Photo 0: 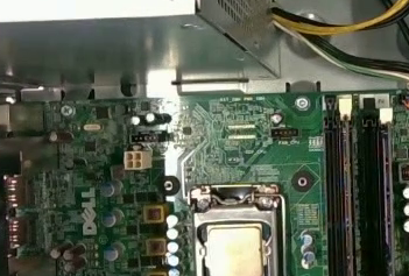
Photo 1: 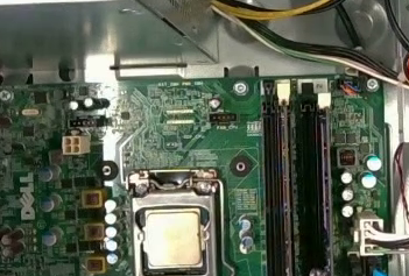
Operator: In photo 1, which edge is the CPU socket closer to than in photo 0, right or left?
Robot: Left
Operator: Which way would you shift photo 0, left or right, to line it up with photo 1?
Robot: Left
